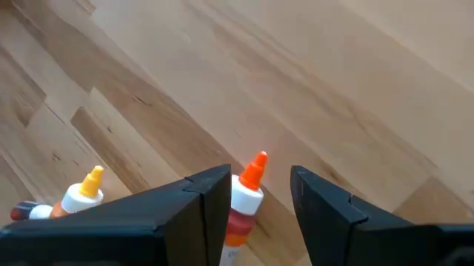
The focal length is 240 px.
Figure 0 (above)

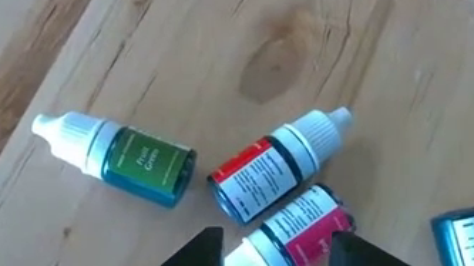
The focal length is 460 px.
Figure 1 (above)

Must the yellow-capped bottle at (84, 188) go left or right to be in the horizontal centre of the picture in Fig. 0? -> right
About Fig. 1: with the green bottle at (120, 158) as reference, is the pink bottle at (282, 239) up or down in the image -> down
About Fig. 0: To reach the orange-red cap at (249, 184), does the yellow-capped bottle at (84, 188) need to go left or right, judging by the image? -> right
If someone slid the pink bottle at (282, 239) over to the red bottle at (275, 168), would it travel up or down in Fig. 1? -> up
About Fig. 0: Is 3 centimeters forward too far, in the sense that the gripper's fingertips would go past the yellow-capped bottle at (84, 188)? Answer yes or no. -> no
